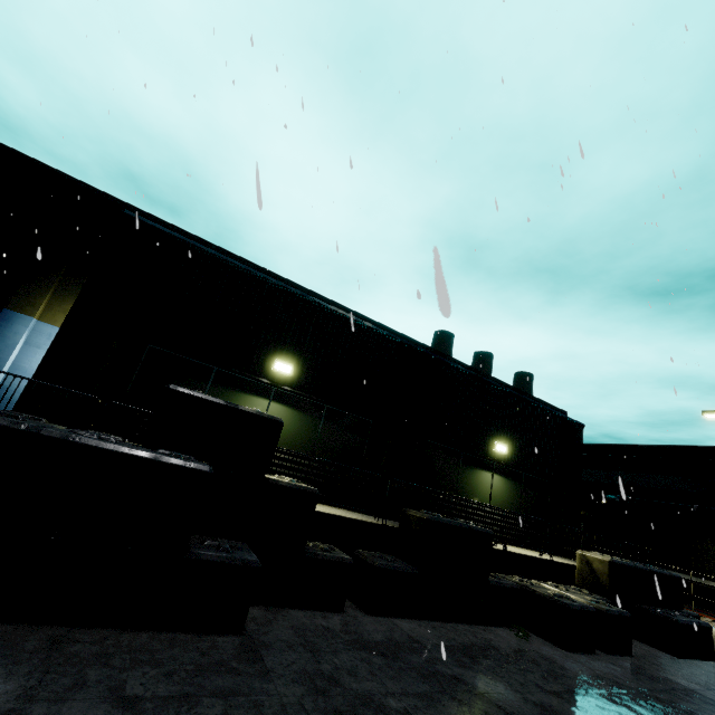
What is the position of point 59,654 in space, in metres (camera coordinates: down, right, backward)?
(2.73, -2.74, -3.29)

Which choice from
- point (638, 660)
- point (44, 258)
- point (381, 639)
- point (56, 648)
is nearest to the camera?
point (56, 648)

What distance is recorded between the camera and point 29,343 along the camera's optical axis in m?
13.1

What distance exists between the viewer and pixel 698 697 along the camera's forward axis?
6395 mm

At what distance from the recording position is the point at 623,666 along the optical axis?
709 centimetres

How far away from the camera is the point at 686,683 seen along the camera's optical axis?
23.1 feet

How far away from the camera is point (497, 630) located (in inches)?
288

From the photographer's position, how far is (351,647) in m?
4.91

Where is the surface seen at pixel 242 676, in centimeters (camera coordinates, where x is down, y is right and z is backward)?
(326, -117, -365)

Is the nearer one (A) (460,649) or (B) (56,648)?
(B) (56,648)

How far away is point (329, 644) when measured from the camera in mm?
4844

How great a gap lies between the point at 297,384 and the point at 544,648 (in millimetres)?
7565

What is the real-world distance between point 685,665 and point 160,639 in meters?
11.5

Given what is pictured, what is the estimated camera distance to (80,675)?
3.09 meters

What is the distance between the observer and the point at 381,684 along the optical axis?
13.7ft

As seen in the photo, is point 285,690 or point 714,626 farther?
point 714,626

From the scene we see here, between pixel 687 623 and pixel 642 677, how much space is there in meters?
4.14

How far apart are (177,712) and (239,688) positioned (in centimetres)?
66

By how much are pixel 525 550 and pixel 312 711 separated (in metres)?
10.4

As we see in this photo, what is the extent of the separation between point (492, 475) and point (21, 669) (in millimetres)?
11839

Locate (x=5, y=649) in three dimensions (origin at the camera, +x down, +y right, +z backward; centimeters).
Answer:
(259, -313, -317)

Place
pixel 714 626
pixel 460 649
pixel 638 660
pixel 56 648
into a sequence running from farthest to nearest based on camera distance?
pixel 714 626, pixel 638 660, pixel 460 649, pixel 56 648

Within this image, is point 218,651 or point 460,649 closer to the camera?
point 218,651
